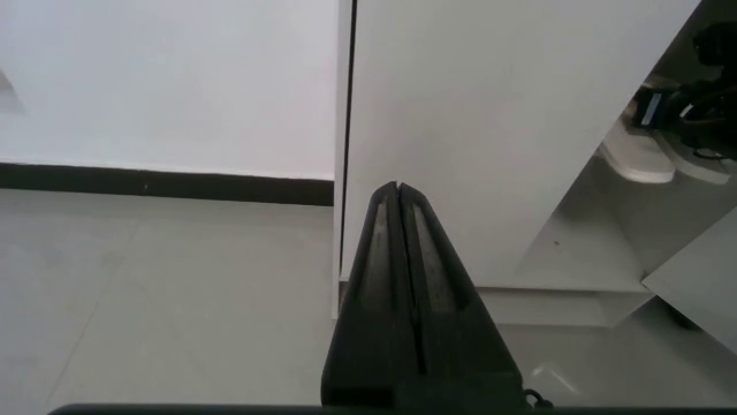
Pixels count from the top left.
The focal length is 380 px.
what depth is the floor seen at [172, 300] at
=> 58.4 centimeters.
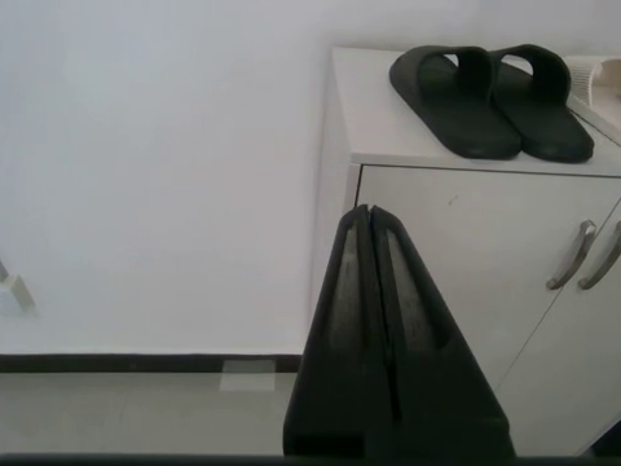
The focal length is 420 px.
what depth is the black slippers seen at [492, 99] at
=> 37.6 centimeters.
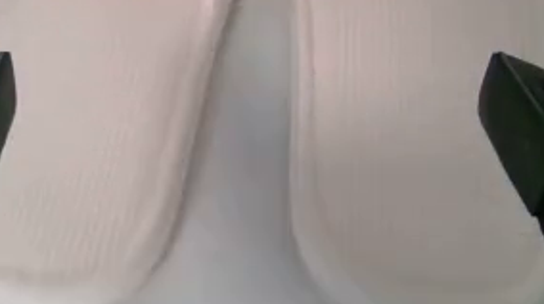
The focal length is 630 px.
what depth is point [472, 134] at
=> 21.2 centimeters.
